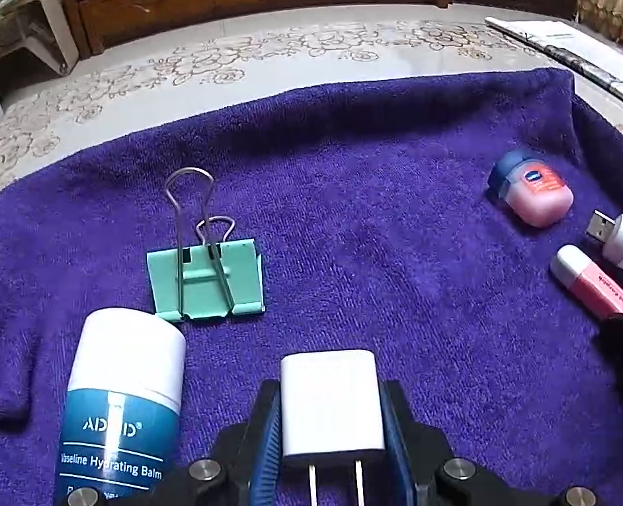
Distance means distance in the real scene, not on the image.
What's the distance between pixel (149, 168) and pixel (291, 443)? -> 5.6 in
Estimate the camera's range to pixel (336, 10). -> 65.3 in
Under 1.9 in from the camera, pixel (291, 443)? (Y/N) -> N
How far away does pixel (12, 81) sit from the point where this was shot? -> 57.0 in
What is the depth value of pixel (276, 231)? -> 6.8 in
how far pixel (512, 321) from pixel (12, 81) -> 86.4 in
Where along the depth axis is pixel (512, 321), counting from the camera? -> 5.5 in
